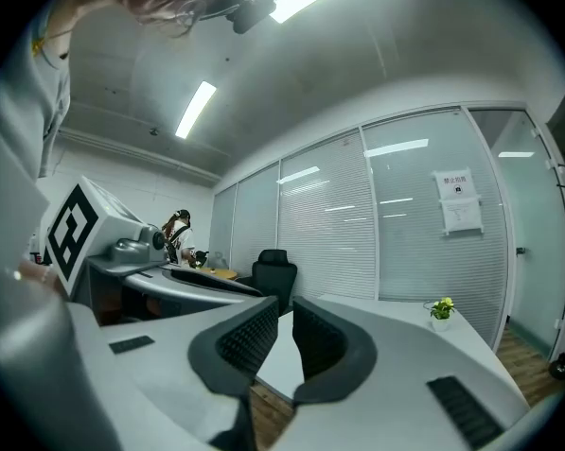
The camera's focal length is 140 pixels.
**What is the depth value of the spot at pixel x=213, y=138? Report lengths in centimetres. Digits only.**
275.0

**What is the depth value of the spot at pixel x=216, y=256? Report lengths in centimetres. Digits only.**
265.1

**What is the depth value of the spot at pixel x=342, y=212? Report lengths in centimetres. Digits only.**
120.3

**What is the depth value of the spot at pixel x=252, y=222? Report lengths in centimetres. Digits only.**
202.5

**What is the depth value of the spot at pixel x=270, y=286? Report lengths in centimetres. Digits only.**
137.1

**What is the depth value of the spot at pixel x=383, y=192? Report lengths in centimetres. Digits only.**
99.1

